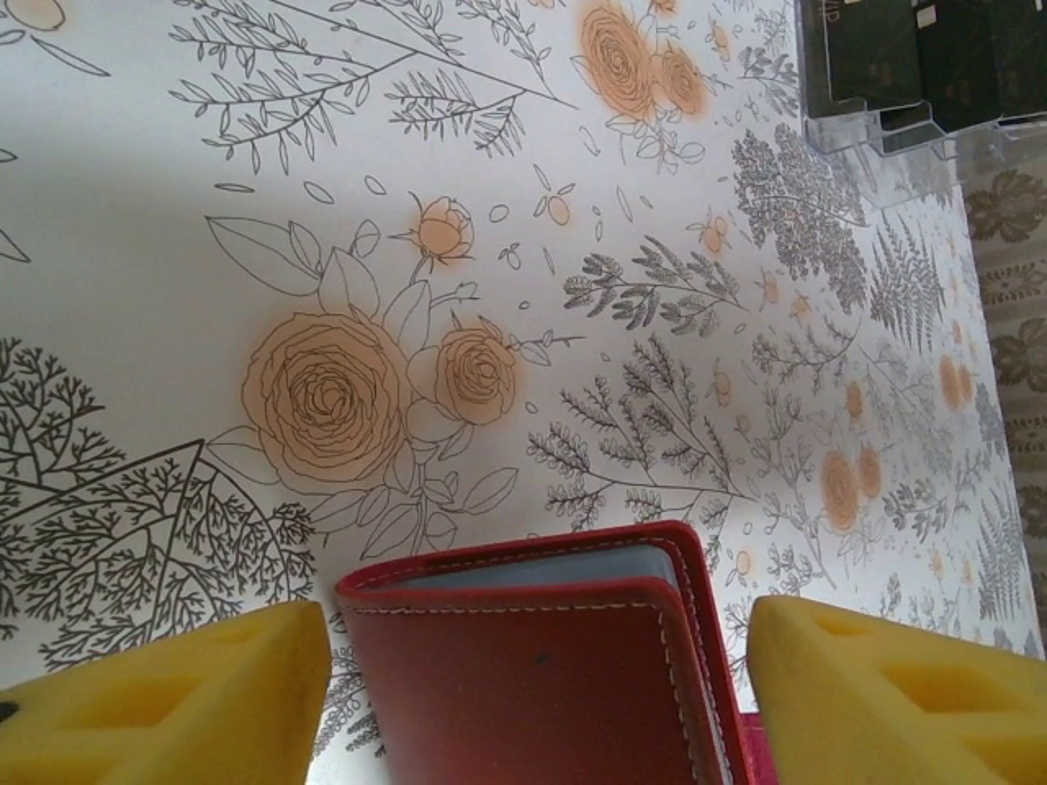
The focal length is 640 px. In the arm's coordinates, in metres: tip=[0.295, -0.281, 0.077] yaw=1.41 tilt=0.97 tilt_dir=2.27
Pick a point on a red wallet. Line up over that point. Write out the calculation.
Red wallet: at (543, 661)
Where the gripper would land: (471, 617)
Error right in the image ≈ 0.007 m
Error up in the image ≈ -0.007 m
Image right, in the arm's axes = (cos(yaw), sin(yaw)) = (cos(1.41), sin(1.41)) = (0.160, 0.987)
Image up, in the arm's axes = (-sin(yaw), cos(yaw)) = (-0.987, 0.160)
Move = error right × image right + error up × image up = 0.007 × (0.160, 0.987) + (-0.007) × (-0.987, 0.160) = (0.008, 0.006) m
New position = tip + move = (0.295, -0.281) + (0.008, 0.006) = (0.303, -0.275) m
Length of the move = √(0.008² + 0.006²) = 0.010 m
Already lined up (within 0.02 m)? 0.010 < 0.02, so yes
